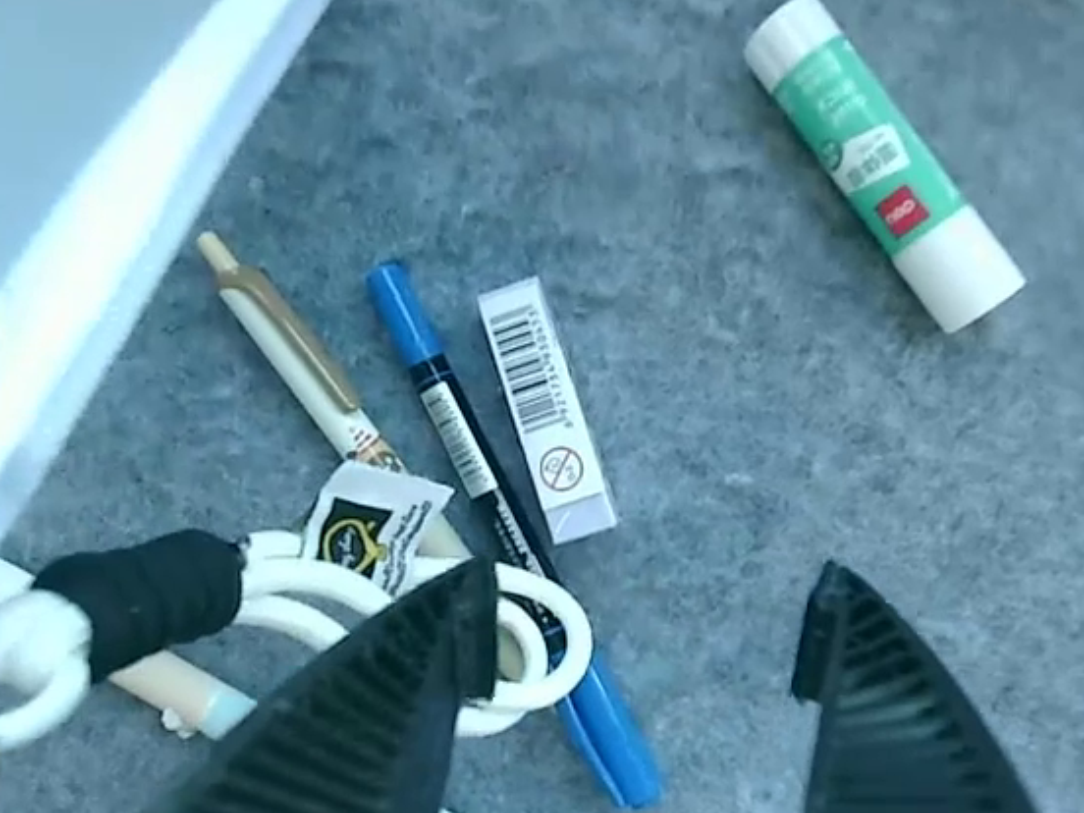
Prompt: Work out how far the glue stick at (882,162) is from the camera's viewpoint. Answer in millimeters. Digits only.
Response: 198

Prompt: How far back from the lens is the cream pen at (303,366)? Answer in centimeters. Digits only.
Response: 21.6

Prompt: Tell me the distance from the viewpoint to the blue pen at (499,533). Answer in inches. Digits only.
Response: 8.3

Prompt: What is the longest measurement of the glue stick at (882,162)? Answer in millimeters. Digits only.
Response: 83

